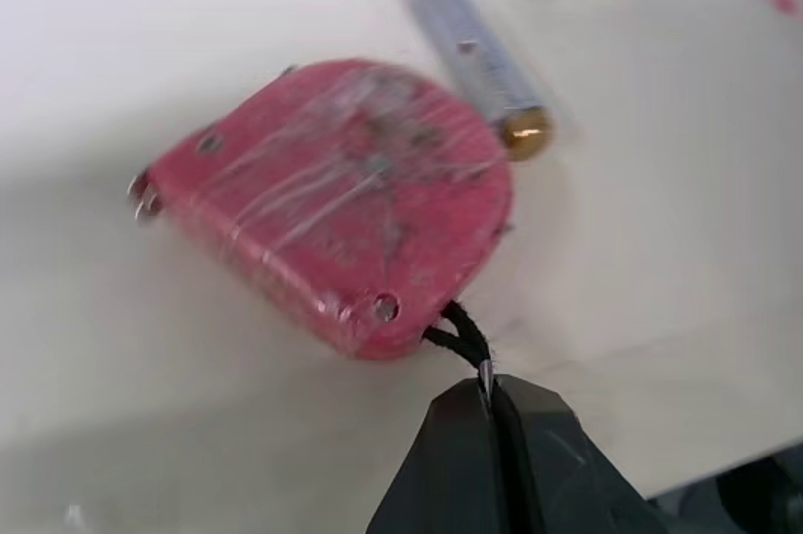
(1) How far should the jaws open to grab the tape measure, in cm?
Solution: My estimate is 5.5 cm.
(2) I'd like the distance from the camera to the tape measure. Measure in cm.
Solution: 10.5 cm, roughly.
